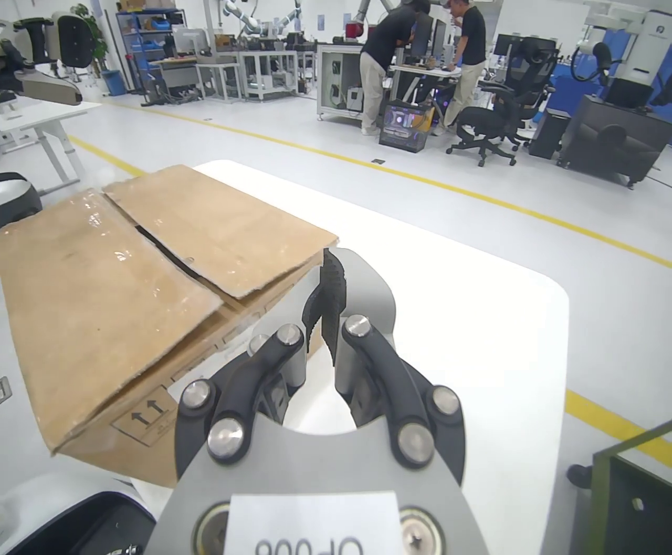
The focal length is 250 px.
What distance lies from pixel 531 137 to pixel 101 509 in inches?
176.54

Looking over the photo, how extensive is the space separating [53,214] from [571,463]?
136.6 cm

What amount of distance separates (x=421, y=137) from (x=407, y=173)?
2.291 feet

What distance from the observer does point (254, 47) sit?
13.209 feet

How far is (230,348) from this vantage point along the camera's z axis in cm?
19.0

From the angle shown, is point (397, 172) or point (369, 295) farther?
point (397, 172)

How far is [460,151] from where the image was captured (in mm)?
2750

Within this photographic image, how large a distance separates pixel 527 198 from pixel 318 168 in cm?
181.8

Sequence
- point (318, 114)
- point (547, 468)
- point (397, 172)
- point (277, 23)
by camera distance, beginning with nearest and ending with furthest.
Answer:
point (547, 468), point (397, 172), point (318, 114), point (277, 23)

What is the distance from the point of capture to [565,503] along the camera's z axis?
2.077 feet

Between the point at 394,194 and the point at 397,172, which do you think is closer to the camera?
the point at 394,194

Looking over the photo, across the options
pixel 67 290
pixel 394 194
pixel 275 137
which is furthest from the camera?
pixel 275 137

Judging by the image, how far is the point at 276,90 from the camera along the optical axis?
4.397 meters

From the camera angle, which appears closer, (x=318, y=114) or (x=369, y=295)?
(x=369, y=295)

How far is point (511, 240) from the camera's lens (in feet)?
5.187

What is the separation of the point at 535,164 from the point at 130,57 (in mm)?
6361

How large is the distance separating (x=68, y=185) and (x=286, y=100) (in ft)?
12.070

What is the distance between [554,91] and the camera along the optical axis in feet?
8.728

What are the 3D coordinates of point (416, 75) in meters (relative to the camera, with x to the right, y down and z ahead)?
(0.978, -2.118, 2.607)

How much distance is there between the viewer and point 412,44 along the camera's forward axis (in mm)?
2449

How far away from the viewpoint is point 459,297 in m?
0.406

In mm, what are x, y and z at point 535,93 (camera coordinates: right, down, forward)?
(2160, -1822, 2364)

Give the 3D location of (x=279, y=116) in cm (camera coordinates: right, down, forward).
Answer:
(-68.2, -220.9, 356.1)
